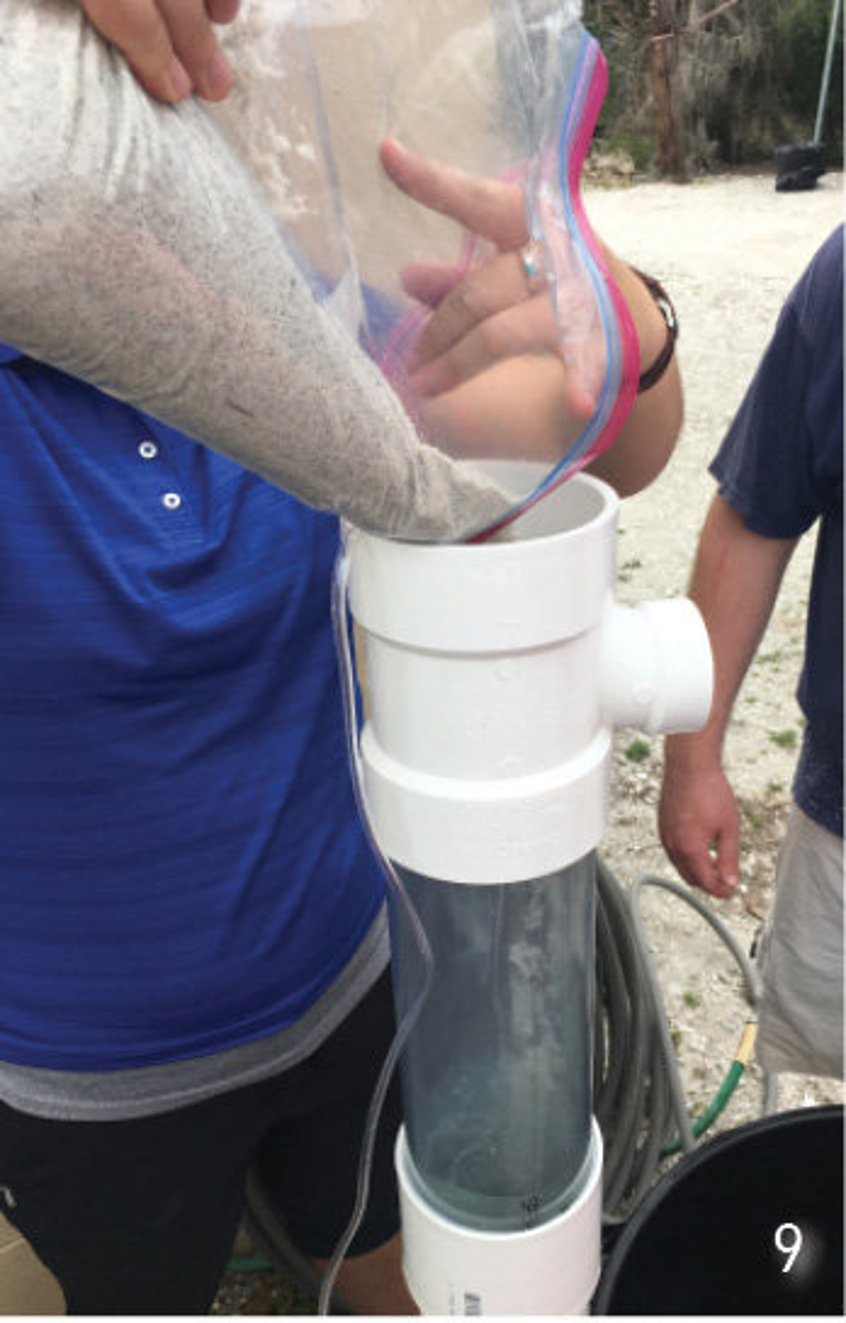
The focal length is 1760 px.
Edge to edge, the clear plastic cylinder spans 10.0 centimeters.
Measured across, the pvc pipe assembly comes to 11.2 centimeters.
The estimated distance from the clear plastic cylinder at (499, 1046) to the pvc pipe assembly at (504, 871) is 12.6 centimeters.
